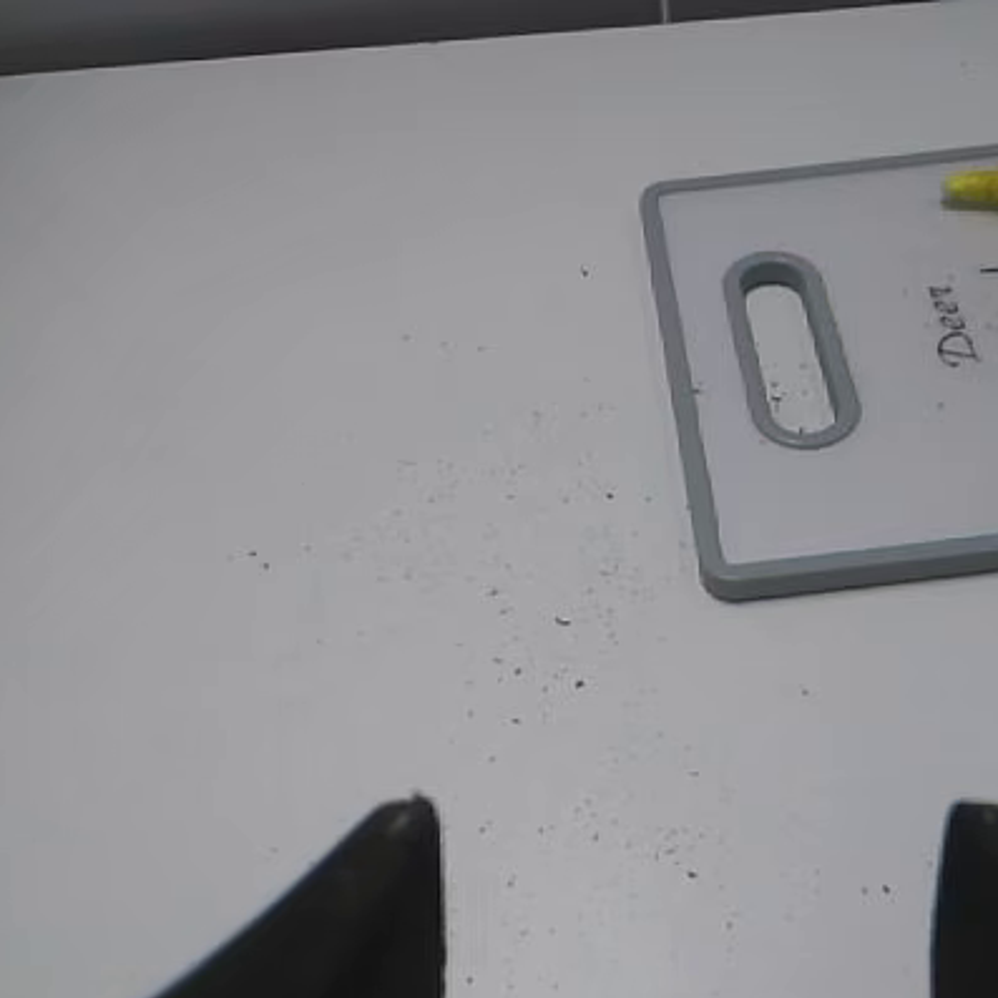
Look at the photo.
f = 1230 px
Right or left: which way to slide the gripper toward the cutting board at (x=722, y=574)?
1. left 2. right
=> 2
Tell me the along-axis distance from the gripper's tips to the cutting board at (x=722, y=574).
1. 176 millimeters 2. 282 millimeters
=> 2
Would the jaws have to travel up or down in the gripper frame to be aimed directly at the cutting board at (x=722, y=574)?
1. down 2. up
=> 1
